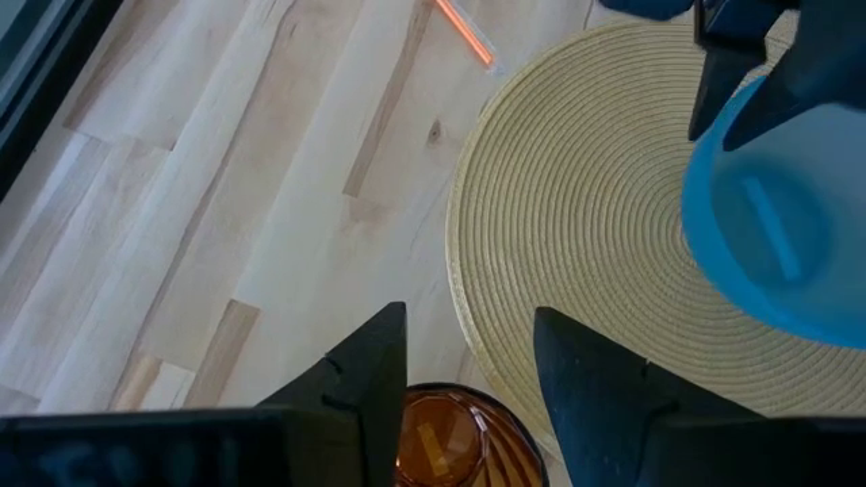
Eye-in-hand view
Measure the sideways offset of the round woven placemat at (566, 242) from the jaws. Right 80 millimetres
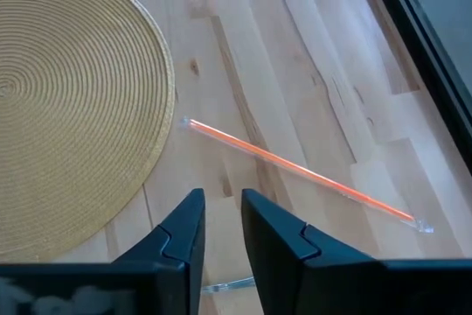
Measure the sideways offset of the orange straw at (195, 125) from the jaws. Left 19 millimetres
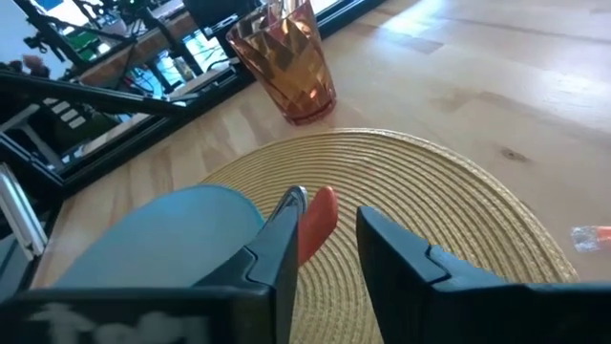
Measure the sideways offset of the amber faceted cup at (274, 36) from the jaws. Left 38 millimetres
